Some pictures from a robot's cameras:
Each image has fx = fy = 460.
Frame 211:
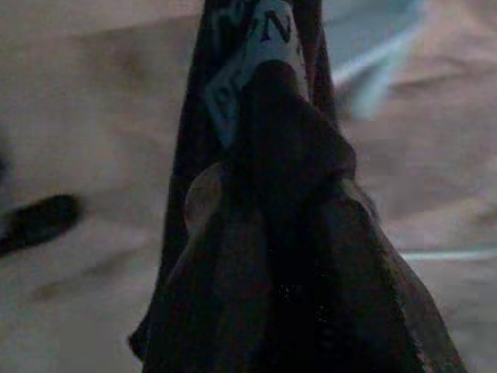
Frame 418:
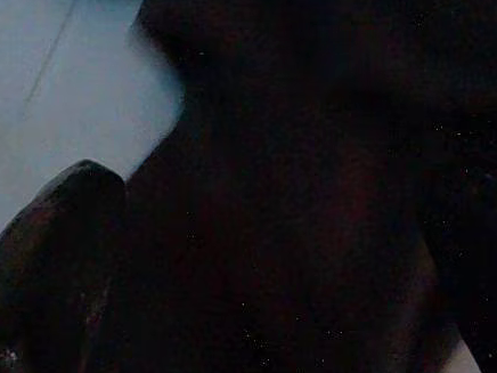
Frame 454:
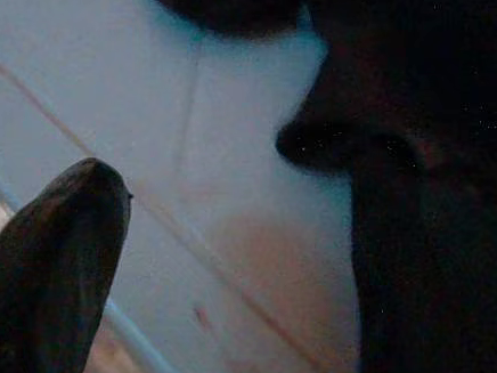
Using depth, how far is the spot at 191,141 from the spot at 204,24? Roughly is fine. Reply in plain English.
approx 62 millimetres
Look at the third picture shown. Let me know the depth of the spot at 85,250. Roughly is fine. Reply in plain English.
I'd estimate 78 millimetres.
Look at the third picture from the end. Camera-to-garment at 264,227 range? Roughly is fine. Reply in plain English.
67 millimetres or so.
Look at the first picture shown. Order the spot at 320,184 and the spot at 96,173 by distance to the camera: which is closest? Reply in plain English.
That would be the spot at 320,184.
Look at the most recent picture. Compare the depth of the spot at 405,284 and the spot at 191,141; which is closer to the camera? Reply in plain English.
Pretty sure it's the spot at 405,284.
